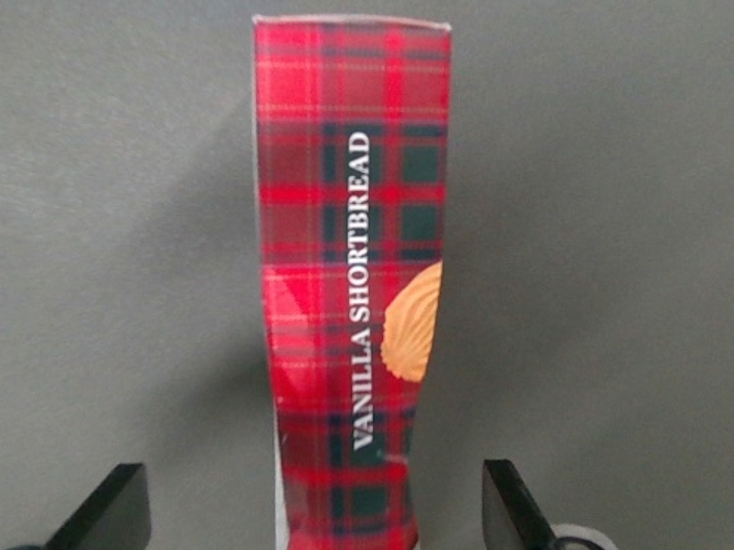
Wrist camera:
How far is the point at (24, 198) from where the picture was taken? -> I'd say 19.6 cm.
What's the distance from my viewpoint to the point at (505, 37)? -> Its depth is about 21.9 cm.
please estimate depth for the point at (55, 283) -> The depth is 20.3 cm.
